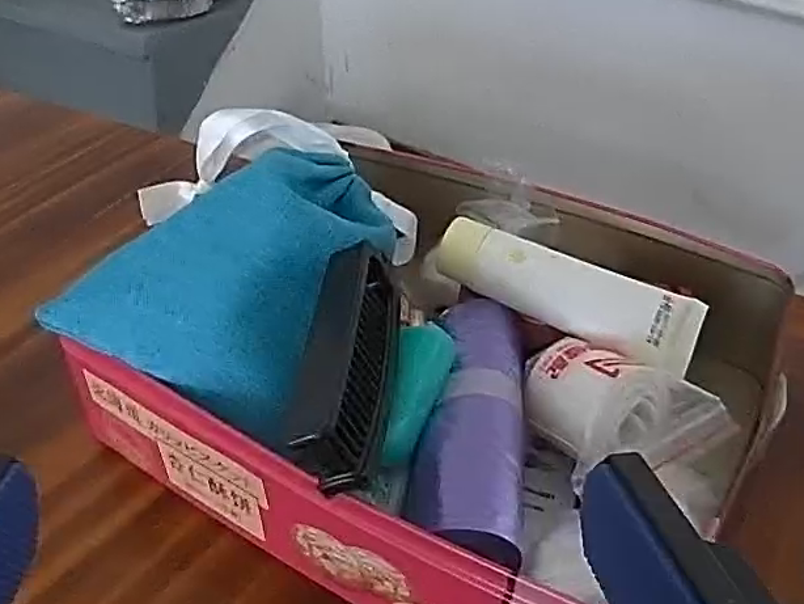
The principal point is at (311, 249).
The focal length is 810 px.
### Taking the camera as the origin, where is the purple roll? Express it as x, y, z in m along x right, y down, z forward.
(0.051, 0.056, 0.236)

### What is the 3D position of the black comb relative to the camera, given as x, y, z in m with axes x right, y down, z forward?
(0.015, 0.036, 0.230)

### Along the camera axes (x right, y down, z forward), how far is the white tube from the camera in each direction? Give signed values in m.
(0.100, 0.011, 0.279)

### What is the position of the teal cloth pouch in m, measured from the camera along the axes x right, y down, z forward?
(-0.026, 0.013, 0.273)

